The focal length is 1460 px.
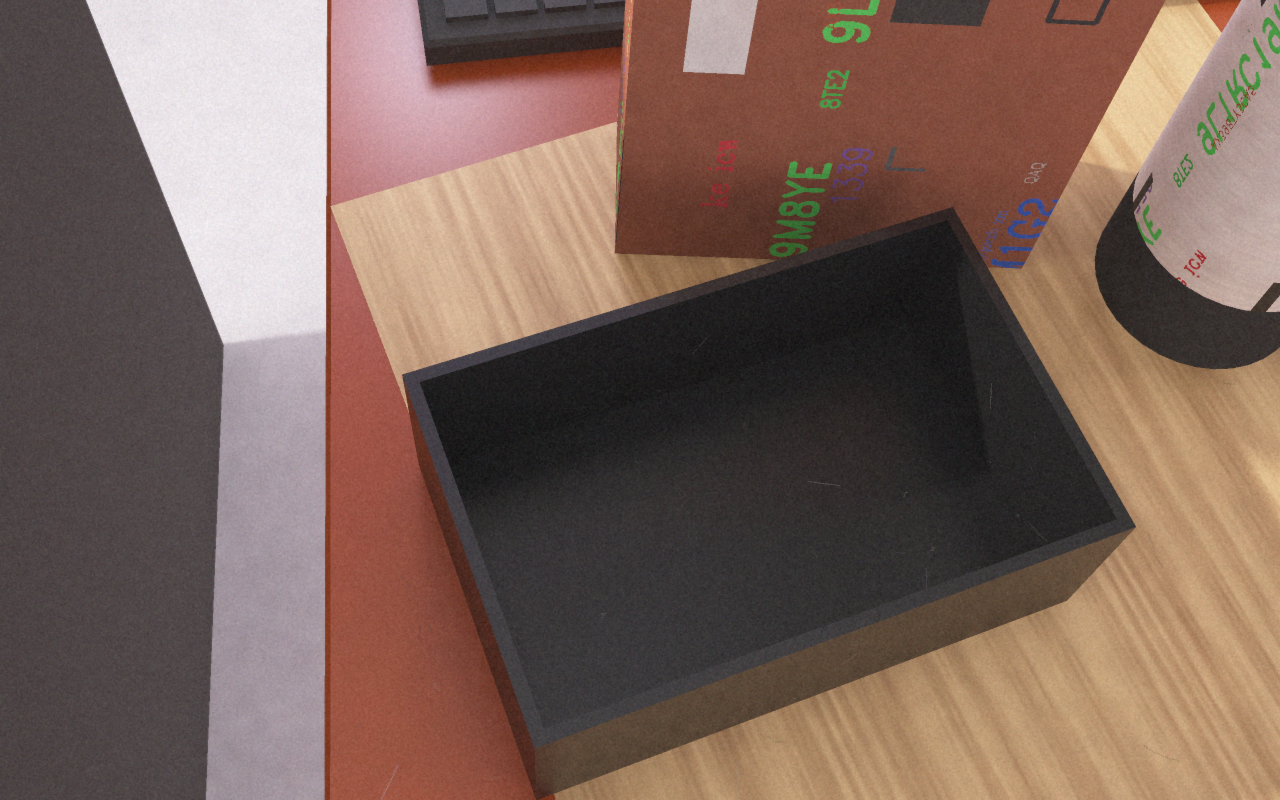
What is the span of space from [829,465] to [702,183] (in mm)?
104

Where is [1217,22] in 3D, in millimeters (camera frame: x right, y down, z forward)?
(236, -155, 599)

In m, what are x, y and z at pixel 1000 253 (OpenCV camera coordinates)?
(0.130, -0.053, 0.527)

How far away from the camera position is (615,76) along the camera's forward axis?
568 millimetres

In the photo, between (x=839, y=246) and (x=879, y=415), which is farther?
(x=879, y=415)

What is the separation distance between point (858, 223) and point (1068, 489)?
12.3 centimetres

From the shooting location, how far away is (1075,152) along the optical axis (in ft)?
1.554

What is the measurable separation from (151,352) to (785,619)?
85.8 centimetres

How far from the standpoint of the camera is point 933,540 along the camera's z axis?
1.581 ft

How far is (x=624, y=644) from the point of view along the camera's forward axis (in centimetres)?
46.0

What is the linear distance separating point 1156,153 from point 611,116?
19.8 cm

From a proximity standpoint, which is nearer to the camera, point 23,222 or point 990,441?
point 990,441

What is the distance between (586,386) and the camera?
47.4cm

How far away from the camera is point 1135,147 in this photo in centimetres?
56.6

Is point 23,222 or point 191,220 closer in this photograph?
point 23,222

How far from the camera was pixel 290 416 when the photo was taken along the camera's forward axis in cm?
147.4

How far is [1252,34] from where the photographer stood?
418 mm
